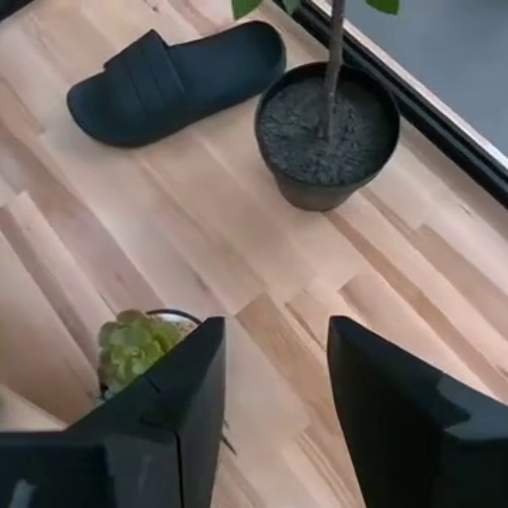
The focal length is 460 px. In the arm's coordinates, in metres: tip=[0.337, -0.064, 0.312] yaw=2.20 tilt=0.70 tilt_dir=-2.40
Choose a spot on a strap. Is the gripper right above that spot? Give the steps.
Strap: pixel (139, 71)
Spot straight below the gripper: (285, 396)
Offset right in the image ≈ -0.140 m
Offset up in the image ≈ 0.322 m
Image right, in the arm's axes = (cos(yaw), sin(yaw)) = (cos(2.20), sin(2.20)) = (-0.589, 0.808)
Image up, in the arm's axes = (-sin(yaw), cos(yaw)) = (-0.808, -0.589)
Move = offset right · image right + offset up · image up = -0.140 · (-0.589, 0.808) + 0.322 · (-0.808, -0.589) = (-0.178, -0.303) m
New position = tip + move = (0.337, -0.064) + (-0.178, -0.303) = (0.159, -0.367) m
Distance to move = √((-0.178)² + (-0.303)²) = 0.351 m
Lined up (within 0.02 m)? 0.351 ≥ 0.02, so no
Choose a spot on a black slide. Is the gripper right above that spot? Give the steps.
Black slide: pixel (165, 85)
Spot straight below the gripper: (285, 396)
Offset right in the image ≈ -0.115 m
Offset up in the image ≈ 0.310 m
Image right, in the arm's axes = (cos(yaw), sin(yaw)) = (cos(2.20), sin(2.20)) = (-0.589, 0.808)
Image up, in the arm's axes = (-sin(yaw), cos(yaw)) = (-0.808, -0.589)
Move = offset right · image right + offset up · image up = -0.115 · (-0.589, 0.808) + 0.310 · (-0.808, -0.589) = (-0.183, -0.276) m
New position = tip + move = (0.337, -0.064) + (-0.183, -0.276) = (0.154, -0.340) m
Distance to move = √((-0.183)² + (-0.276)²) = 0.331 m
Lined up (within 0.02 m)? 0.331 ≥ 0.02, so no
